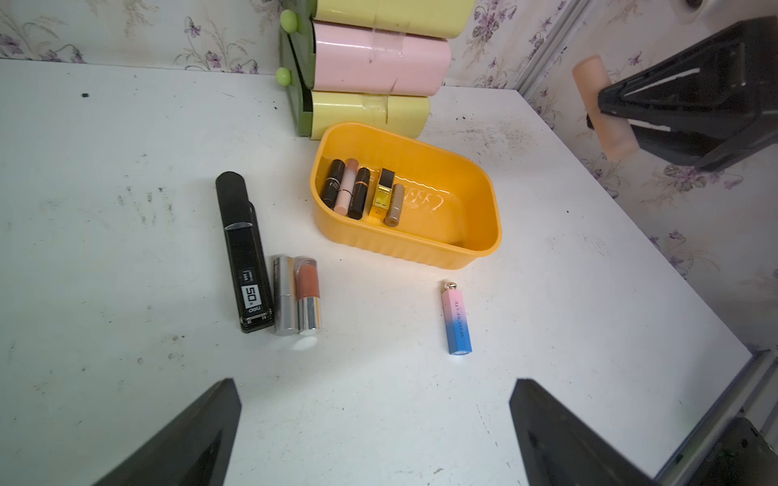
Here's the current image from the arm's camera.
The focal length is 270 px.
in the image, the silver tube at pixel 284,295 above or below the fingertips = Above.
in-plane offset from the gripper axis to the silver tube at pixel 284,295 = 10.1 cm left, 8.3 cm down.
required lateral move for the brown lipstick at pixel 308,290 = Left.
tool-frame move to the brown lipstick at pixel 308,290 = 7.9 cm left, 8.6 cm down, 17.1 cm forward.
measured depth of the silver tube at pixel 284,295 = 27.6 cm.
